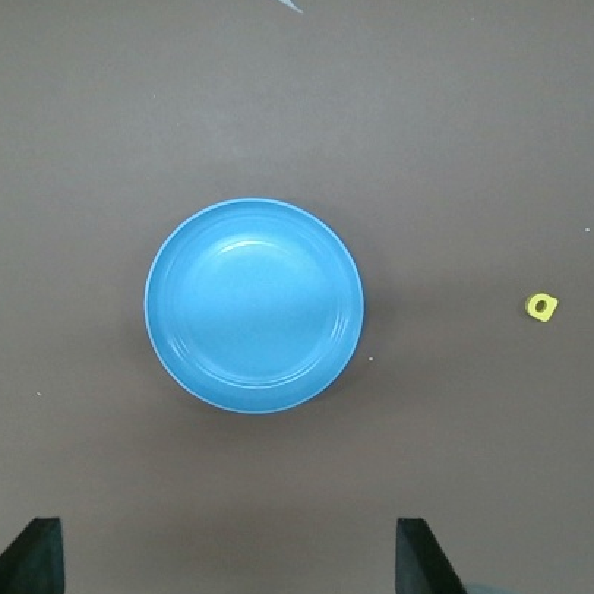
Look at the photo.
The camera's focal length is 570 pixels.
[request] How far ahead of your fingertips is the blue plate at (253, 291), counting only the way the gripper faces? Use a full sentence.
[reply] Along where the gripper points, the separation between its tips and the blue plate at (253, 291) is 0.372 m.
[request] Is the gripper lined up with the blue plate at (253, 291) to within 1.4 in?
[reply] No
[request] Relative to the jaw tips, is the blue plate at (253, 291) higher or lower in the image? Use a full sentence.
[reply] The blue plate at (253, 291) is higher in the image.
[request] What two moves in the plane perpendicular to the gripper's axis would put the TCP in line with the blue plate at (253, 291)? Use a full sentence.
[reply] To center the blue plate at (253, 291) on the tool axis, the gripper moves 0.002 m to the left and 0.053 m up.
